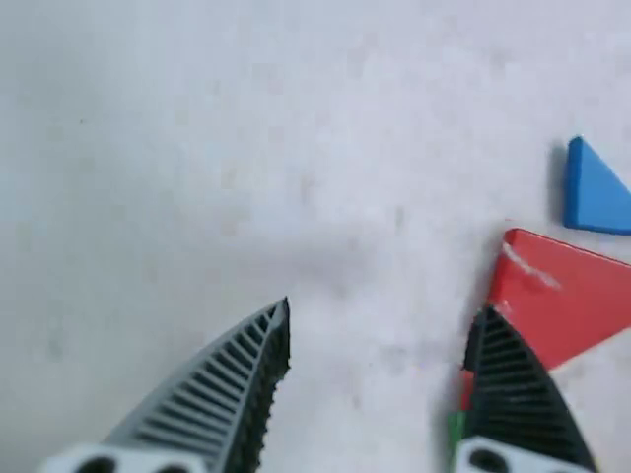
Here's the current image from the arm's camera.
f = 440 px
**How far is pixel (434, 407) from me, looking through this camera? Measure in millimetres. Roughly is fine.**
153 millimeters, roughly.

**Give me the depth of pixel (602, 215). Measure in millimetres. Roughly is fine.**
About 157 millimeters.

**Camera-to-pixel (580, 238) range? Measure in millimetres. Roughly is fine.**
Maybe 162 millimeters.

**Camera distance of pixel (280, 151)? Measure in millimetres. Roughly is fine.**
Around 163 millimeters.

**Using depth, how far is pixel (299, 96) from pixel (182, 111)? Measure in millimetres. Roughly is fine.**
That's roughly 43 millimeters.

**Measure pixel (280, 151) to pixel (556, 185), straight line. Measure in millimetres. Roughly is fine.**
Best guess: 102 millimeters.

**Tell me how far into the scene pixel (182, 111) sits, measured from the camera. Measure in millimetres. Roughly is fine.**
The camera is 165 millimeters from pixel (182, 111).

**At what distance from the camera does pixel (556, 185) appear? Measure in millimetres. Roughly is fine.**
About 164 millimeters from the camera.

